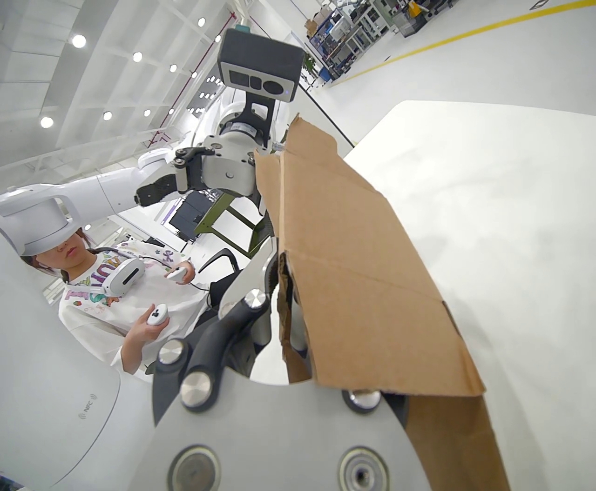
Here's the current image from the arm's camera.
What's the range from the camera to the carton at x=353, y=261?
Roughly 88mm.

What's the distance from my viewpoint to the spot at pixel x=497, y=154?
Roughly 256mm.

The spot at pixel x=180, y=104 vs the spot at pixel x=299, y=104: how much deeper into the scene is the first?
Roughly 4462mm.

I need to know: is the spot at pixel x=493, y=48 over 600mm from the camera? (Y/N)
Y.

